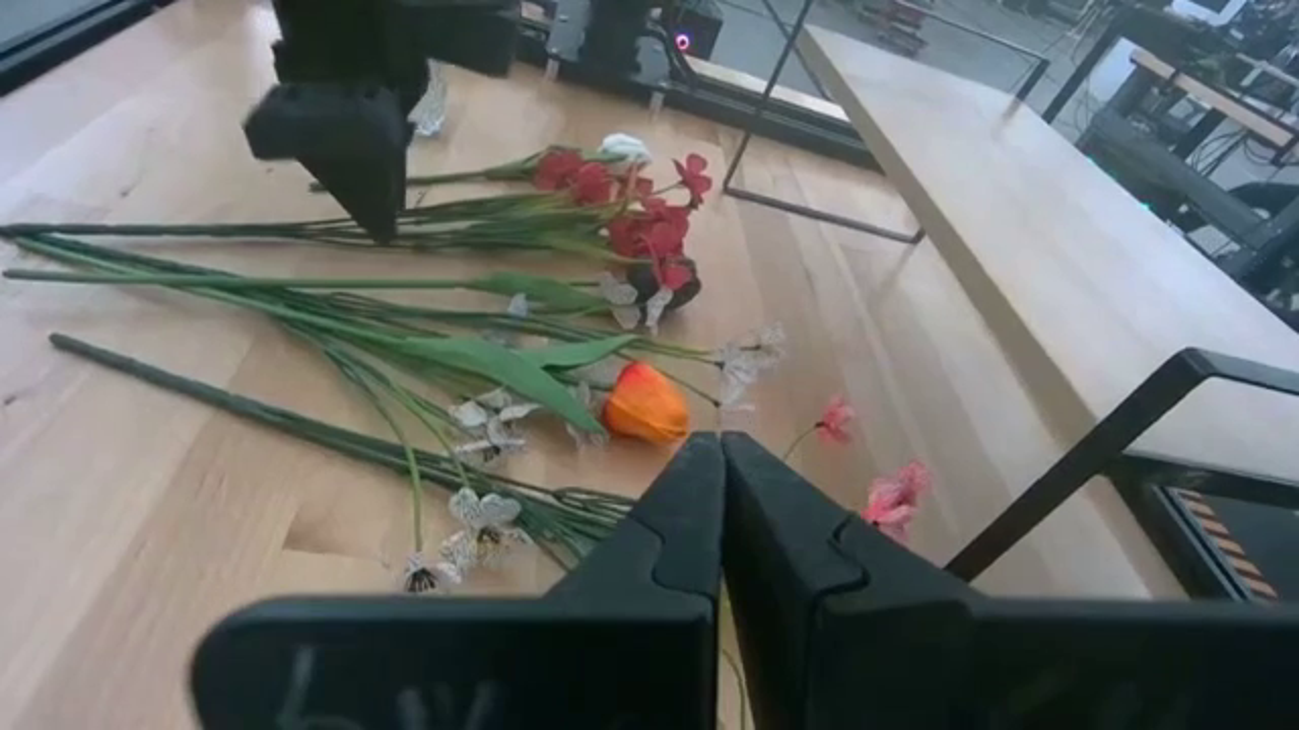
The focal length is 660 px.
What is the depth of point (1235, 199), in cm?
276.4
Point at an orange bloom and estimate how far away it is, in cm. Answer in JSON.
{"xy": [646, 414], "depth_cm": 31.7}
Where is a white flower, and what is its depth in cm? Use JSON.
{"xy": [480, 546], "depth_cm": 25.9}
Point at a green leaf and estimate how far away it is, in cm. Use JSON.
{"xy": [475, 355], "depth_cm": 31.6}
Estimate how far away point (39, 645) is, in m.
0.20
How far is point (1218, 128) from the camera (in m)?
2.96
